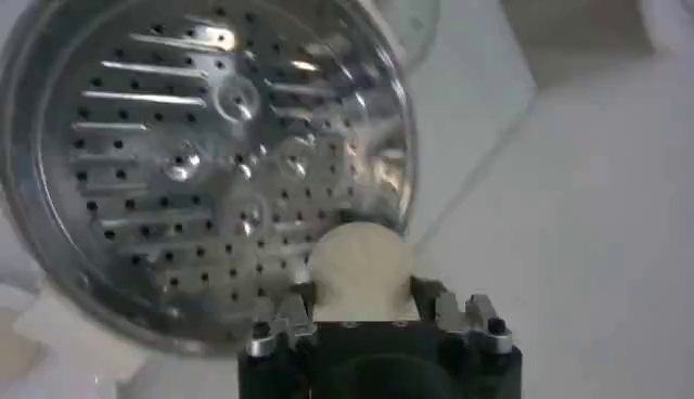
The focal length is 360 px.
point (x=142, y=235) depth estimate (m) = 0.287
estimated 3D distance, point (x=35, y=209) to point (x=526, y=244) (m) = 0.549
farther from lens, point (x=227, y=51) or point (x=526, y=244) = point (x=526, y=244)
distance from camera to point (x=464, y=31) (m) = 0.655
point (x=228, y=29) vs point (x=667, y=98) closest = point (x=228, y=29)
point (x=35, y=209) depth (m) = 0.221
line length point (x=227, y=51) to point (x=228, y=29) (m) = 0.019
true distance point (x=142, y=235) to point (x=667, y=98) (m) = 0.715
